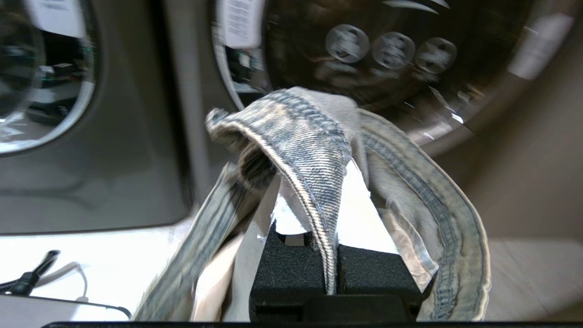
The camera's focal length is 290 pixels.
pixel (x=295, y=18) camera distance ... 0.403 m.
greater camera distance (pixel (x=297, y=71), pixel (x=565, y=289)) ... Pixel (x=565, y=289).
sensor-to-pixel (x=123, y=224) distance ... 0.744 m.
